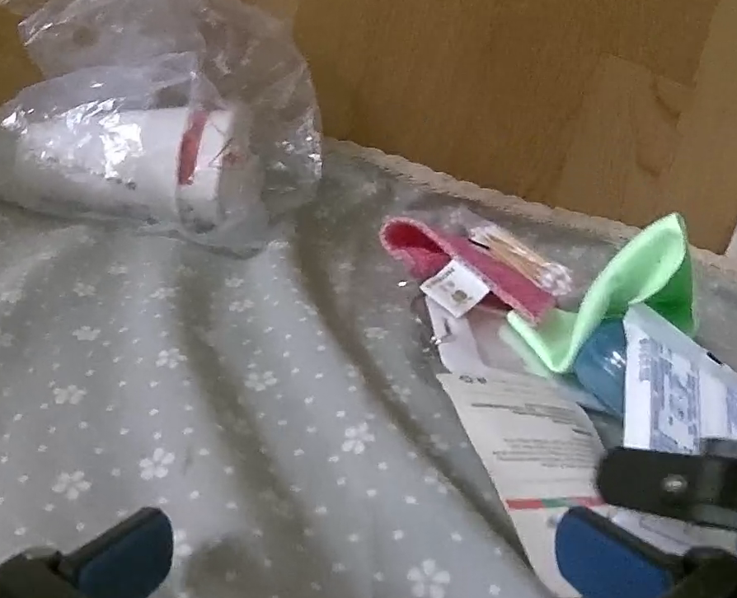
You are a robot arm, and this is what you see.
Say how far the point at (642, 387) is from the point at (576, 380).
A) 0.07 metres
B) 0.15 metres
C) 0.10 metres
A
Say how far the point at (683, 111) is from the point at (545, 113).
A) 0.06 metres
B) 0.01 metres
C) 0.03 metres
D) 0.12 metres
D
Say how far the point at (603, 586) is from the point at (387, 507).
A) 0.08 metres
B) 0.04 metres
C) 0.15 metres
A
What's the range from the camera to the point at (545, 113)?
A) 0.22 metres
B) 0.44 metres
B
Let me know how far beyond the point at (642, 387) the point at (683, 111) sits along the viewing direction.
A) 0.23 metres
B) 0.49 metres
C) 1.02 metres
A
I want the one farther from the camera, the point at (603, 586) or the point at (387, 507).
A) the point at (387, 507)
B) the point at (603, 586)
A
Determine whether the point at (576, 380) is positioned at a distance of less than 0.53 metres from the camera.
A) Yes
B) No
A
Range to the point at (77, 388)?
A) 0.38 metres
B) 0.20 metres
B
